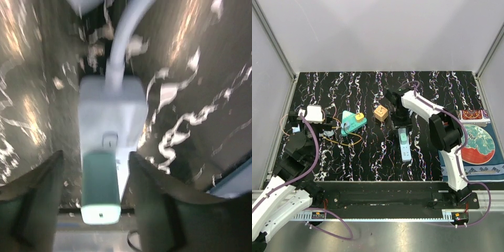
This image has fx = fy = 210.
**Question:** Need depth of the mint-green plug at (x=100, y=192) from the camera. In m, please. No need to be exact.
**Answer:** approx. 0.13 m

